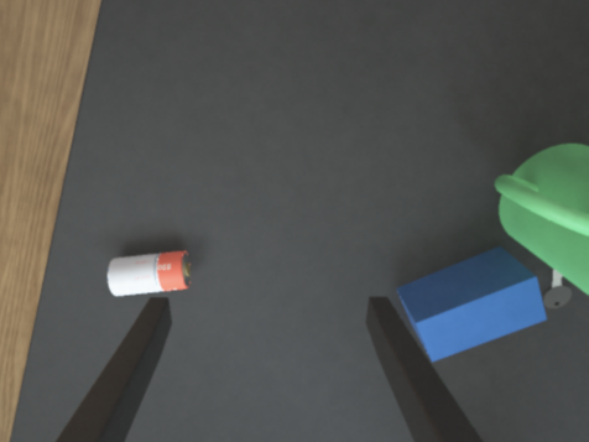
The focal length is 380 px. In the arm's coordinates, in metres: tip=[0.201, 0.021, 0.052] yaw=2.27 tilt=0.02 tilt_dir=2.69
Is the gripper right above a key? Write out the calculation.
Key: pixel (556, 292)
Where the gripper would land: (264, 194)
Gap right in the picture ≈ 0.226 m
Gap up in the picture ≈ -0.084 m
Picture right, in the arm's axes = (cos(yaw), sin(yaw)) = (cos(2.27), sin(2.27)) = (-0.644, 0.765)
Picture up, in the arm's axes = (-sin(yaw), cos(yaw)) = (-0.765, -0.644)
Move = gap right * picture right + gap up * picture up = 0.226 * (-0.644, 0.765) + (-0.084) * (-0.765, -0.644) = (-0.081, 0.227) m
Goal = tip + move = (0.201, 0.021) + (-0.081, 0.227) = (0.120, 0.248) m
Length of the move = sqrt((-0.081)^2 + 0.227^2) = 0.241 m
Lined up (within 0.02 m)? 0.241 >= 0.02, so no
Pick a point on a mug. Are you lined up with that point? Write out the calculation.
Mug: pixel (563, 185)
Where the gripper would land: (264, 194)
Gap right in the picture ≈ 0.172 m
Gap up in the picture ≈ 0.018 m
Picture right, in the arm's axes = (cos(yaw), sin(yaw)) = (cos(2.27), sin(2.27)) = (-0.644, 0.765)
Picture up, in the arm's axes = (-sin(yaw), cos(yaw)) = (-0.765, -0.644)
Move = gap right * picture right + gap up * picture up = 0.172 * (-0.644, 0.765) + 0.018 * (-0.765, -0.644) = (-0.125, 0.120) m
Goal = tip + move = (0.201, 0.021) + (-0.125, 0.120) = (0.076, 0.141) m
Length of the move = sqrt((-0.125)^2 + 0.120^2) = 0.173 m
Lined up (within 0.02 m)? 0.173 >= 0.02, so no
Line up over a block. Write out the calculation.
Block: pixel (472, 302)
Where the gripper would land: (264, 194)
Gap right in the picture ≈ 0.135 m
Gap up in the picture ≈ -0.063 m
Picture right, in the arm's axes = (cos(yaw), sin(yaw)) = (cos(2.27), sin(2.27)) = (-0.644, 0.765)
Picture up, in the arm's axes = (-sin(yaw), cos(yaw)) = (-0.765, -0.644)
Move = gap right * picture right + gap up * picture up = 0.135 * (-0.644, 0.765) + (-0.063) * (-0.765, -0.644) = (-0.039, 0.144) m
Goal = tip + move = (0.201, 0.021) + (-0.039, 0.144) = (0.162, 0.165) m
Length of the move = sqrt((-0.039)^2 + 0.144^2) = 0.149 m
Lined up before moving (within 0.02 m)? 0.149 >= 0.02, so no
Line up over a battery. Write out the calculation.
Battery: pixel (149, 273)
Where the gripper would land: (264, 194)
Gap right in the picture ≈ -0.078 m
Gap up in the picture ≈ -0.045 m
Picture right, in the arm's axes = (cos(yaw), sin(yaw)) = (cos(2.27), sin(2.27)) = (-0.644, 0.765)
Picture up, in the arm's axes = (-sin(yaw), cos(yaw)) = (-0.765, -0.644)
Move = gap right * picture right + gap up * picture up = -0.078 * (-0.644, 0.765) + (-0.045) * (-0.765, -0.644) = (0.085, -0.031) m
Goal = tip + move = (0.201, 0.021) + (0.085, -0.031) = (0.286, -0.010) m
Length of the move = sqrt(0.085^2 + (-0.031)^2) = 0.090 m
Lined up before moving (within 0.02 m)? 0.090 >= 0.02, so no
